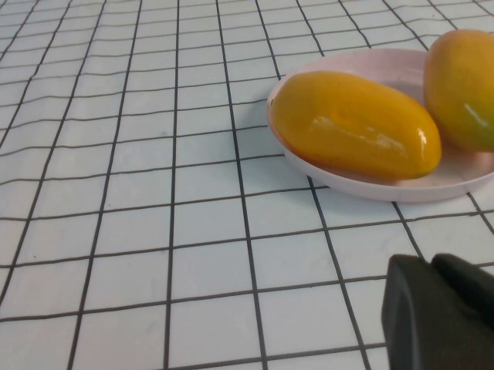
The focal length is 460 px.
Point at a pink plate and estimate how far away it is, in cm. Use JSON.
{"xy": [461, 171], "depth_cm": 31.2}
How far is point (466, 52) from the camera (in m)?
0.31
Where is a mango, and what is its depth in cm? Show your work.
Position in the image: (342, 121)
Opposite edges: (271, 107), (440, 141)
Size in the image = √((440 - 271)² + (141 - 107)²) = 172 px
True size ≈ 11.4 cm
Distance = focal length × true size / size in the image = 460 × 11.4 / 172 = 30.5 cm
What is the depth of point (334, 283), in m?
0.26
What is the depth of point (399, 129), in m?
0.28
